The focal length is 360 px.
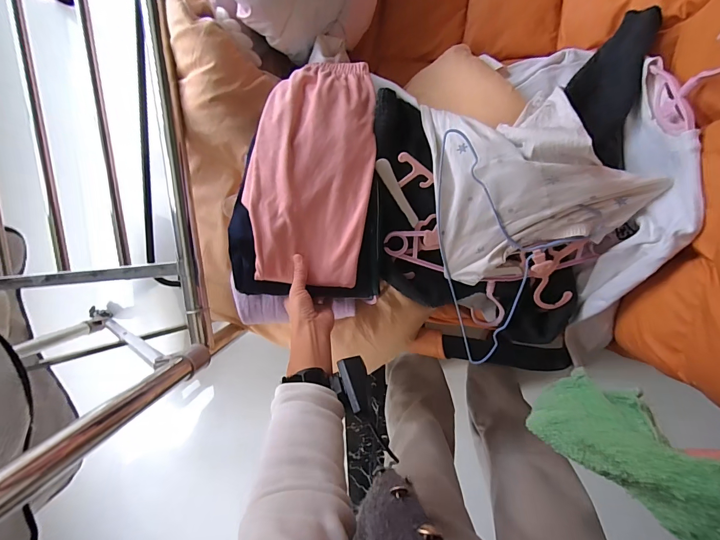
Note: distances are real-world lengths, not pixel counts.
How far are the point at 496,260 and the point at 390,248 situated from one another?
0.163m

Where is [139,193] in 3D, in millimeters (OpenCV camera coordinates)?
(-555, -192, 917)

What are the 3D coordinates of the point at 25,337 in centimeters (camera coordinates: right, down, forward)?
(-89.3, 17.9, 97.3)

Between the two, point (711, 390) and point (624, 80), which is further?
point (624, 80)

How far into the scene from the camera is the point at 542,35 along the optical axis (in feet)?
2.142

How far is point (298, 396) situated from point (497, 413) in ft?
2.238

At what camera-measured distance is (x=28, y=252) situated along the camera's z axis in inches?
38.30

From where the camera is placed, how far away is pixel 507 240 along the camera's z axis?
534 mm

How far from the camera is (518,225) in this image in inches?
20.57

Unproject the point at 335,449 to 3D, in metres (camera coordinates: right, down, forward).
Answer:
(-0.024, 0.177, 0.359)

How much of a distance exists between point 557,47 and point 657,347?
540mm

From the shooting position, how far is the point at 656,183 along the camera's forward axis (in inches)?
18.40

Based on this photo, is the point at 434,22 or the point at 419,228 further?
the point at 434,22

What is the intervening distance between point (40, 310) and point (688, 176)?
1.443 metres

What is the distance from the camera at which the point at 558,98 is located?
555 mm

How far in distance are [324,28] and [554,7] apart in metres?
0.401

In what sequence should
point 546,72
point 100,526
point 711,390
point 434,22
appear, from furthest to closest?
point 100,526, point 434,22, point 546,72, point 711,390

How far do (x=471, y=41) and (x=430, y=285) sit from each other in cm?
47.4

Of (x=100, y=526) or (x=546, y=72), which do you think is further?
(x=100, y=526)

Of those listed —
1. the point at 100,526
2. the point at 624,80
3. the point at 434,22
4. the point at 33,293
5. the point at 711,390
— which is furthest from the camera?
the point at 100,526

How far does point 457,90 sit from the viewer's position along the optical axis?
2.021 feet

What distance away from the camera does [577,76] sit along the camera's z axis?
589 mm

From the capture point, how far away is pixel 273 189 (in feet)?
1.699
